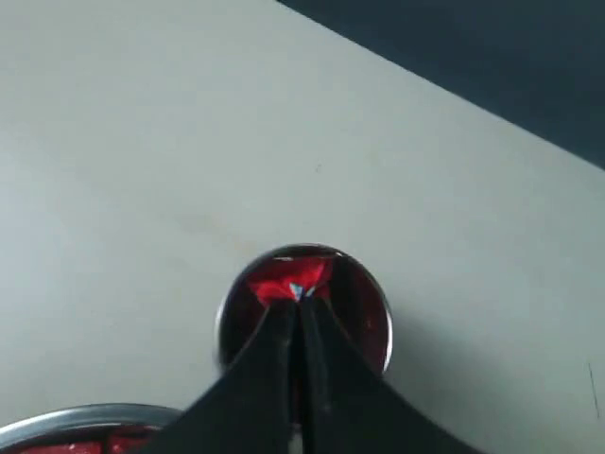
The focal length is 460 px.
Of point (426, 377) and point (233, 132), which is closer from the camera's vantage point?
point (426, 377)

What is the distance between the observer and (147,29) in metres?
0.313

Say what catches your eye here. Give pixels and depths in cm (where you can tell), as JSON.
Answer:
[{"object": "cup", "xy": [378, 306], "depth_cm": 18.3}, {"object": "bright red candy", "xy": [279, 278]}]

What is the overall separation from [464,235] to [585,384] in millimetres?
100

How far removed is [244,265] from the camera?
0.259 m

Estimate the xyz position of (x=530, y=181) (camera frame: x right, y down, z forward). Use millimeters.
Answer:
(147, -16, 300)

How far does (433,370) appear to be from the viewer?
0.247 meters

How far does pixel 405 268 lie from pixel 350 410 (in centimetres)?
20.5

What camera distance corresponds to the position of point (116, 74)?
297mm

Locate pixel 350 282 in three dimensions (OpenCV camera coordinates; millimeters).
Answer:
(20, 31, 190)

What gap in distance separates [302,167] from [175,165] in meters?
0.076

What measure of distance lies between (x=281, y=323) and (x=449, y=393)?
0.593 ft

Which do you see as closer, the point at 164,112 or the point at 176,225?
the point at 176,225

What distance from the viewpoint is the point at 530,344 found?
258 mm

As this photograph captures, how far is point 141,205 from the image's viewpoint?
265 mm

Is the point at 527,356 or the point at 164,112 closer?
the point at 527,356

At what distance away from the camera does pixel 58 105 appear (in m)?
0.284

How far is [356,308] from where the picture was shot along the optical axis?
190mm
